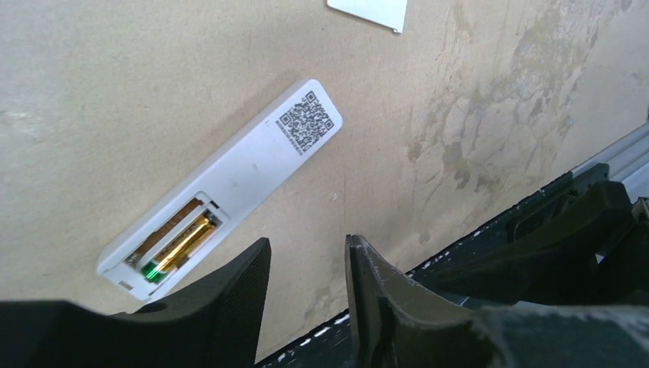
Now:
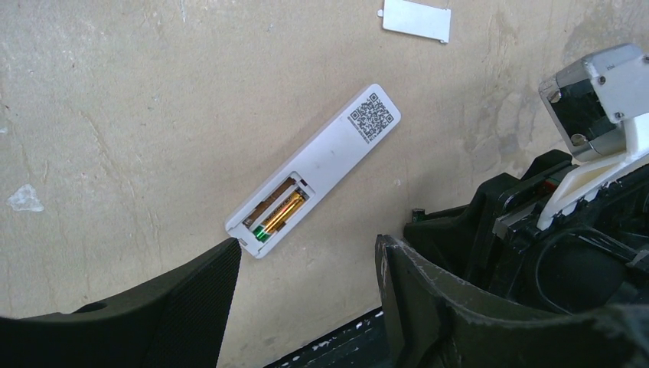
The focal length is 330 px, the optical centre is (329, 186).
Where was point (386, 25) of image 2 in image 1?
[331, 2]
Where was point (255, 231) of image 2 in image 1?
[144, 271]
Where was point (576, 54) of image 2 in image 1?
[524, 61]
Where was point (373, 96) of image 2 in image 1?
[310, 95]
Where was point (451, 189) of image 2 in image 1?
[391, 202]
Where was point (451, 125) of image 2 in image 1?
[397, 130]
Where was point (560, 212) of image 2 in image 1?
moved
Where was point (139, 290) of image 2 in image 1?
on the gripper
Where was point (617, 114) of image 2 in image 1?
moved
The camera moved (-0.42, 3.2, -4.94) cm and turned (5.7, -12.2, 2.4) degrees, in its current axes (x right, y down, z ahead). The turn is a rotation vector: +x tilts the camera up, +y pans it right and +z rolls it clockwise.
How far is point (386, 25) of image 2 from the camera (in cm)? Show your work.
Same point in image 1: (331, 2)
Lens distortion: small
Corrected for the turn = (331, 2) rotated by (-5.7, 12.2, -2.4) degrees = (394, 38)
Disparity in y = 38 - 25 = 13 px
Pixels from centre = 38 - 186 = -148 px
Depth = (focal length * move down - pixels from centre * move ahead) / disparity = (330 * 3.2 - (-148) * (-4.94)) / 13 = (1056 - 731.12) / 13 = 324.88 / 13 = 25.0 cm
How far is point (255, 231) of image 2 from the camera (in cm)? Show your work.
Same point in image 1: (144, 271)
Lens distortion: small
Corrected for the turn = (144, 271) rotated by (-5.7, 12.2, -2.4) degrees = (228, 304)
Disparity in y = 304 - 231 = 73 px
Pixels from centre = 304 - 186 = 118 px
Depth = (focal length * move down - pixels from centre * move ahead) / disparity = (330 * 3.2 - 118 * (-4.94)) / 73 = (1056 - (-582.92)) / 73 = 1638.92 / 73 = 22.5 cm
